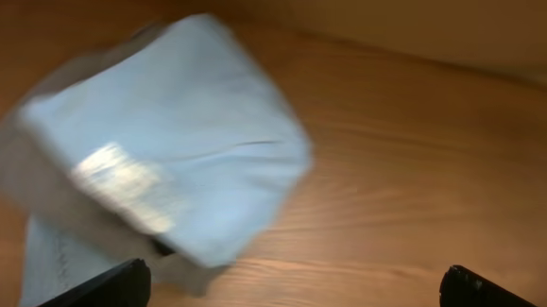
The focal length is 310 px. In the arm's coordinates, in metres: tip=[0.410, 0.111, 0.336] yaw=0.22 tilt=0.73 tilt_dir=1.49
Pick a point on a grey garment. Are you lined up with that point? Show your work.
Grey garment: at (30, 179)
Spot straight below the gripper: (238, 250)
Gap right in the picture ≈ -0.204 m
Gap up in the picture ≈ 0.066 m
Picture right, in the arm's axes = (cos(yaw), sin(yaw)) = (cos(0.22), sin(0.22)) = (0.976, 0.218)
Picture up, in the arm's axes = (-sin(yaw), cos(yaw)) = (-0.218, 0.976)
Move = gap right · picture right + gap up · picture up = -0.204 · (0.976, 0.218) + 0.066 · (-0.218, 0.976) = (-0.213, 0.020) m
Goal = tip + move = (0.410, 0.111) + (-0.213, 0.020) = (0.197, 0.131) m
Distance to move = √((-0.213)² + 0.020²) = 0.214 m
Lined up (within 0.02 m)? 0.214 ≥ 0.02, so no
